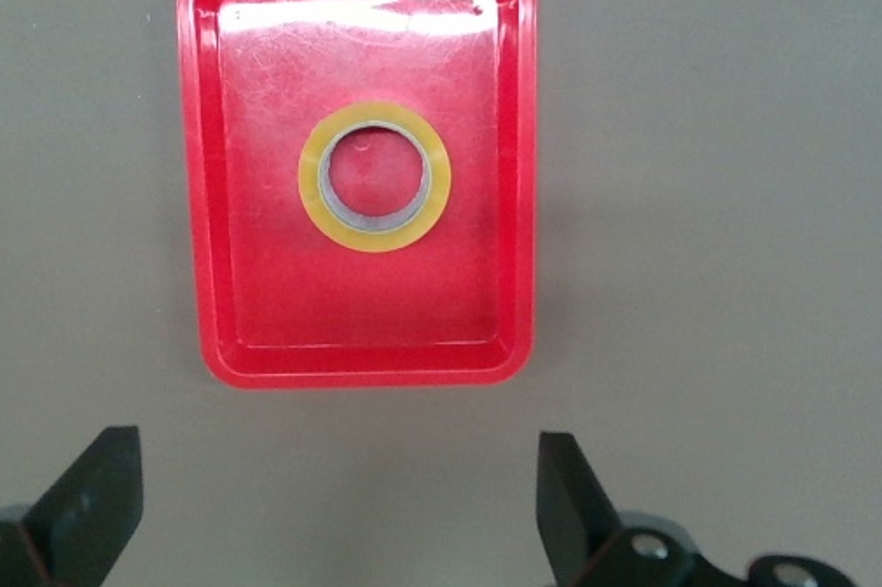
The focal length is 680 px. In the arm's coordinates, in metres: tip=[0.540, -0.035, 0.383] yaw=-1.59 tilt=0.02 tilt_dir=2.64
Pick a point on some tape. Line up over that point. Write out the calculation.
Tape: pixel (374, 177)
Where the gripper would land: (377, 211)
Offset right in the image ~ -0.002 m
Offset up in the image ~ 0.028 m
Image right, in the arm's axes = (cos(yaw), sin(yaw)) = (cos(-1.59), sin(-1.59)) = (-0.019, -1.000)
Image up, in the arm's axes = (-sin(yaw), cos(yaw)) = (1.000, -0.019)
Move = offset right * image right + offset up * image up = -0.002 * (-0.019, -1.000) + 0.028 * (1.000, -0.019) = (0.028, 0.001) m
New position = tip + move = (0.540, -0.035) + (0.028, 0.001) = (0.568, -0.034) m
Length of the move = sqrt(0.028**2 + 0.001**2) = 0.028 m
Already lined up (within 0.02 m)? 0.028 >= 0.02, so no
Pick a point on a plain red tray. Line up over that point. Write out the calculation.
Plain red tray: pixel (210, 182)
Where the gripper would land: (377, 211)
Offset right in the image ~ -0.128 m
Offset up in the image ~ 0.028 m
Image right, in the arm's axes = (cos(yaw), sin(yaw)) = (cos(-1.59), sin(-1.59)) = (-0.019, -1.000)
Image up, in the arm's axes = (-sin(yaw), cos(yaw)) = (1.000, -0.019)
Move = offset right * image right + offset up * image up = -0.128 * (-0.019, -1.000) + 0.028 * (1.000, -0.019) = (0.030, 0.127) m
New position = tip + move = (0.540, -0.035) + (0.030, 0.127) = (0.570, 0.092) m
Length of the move = sqrt(0.030**2 + 0.127**2) = 0.130 m
Already lined up (within 0.02 m)? 0.130 >= 0.02, so no
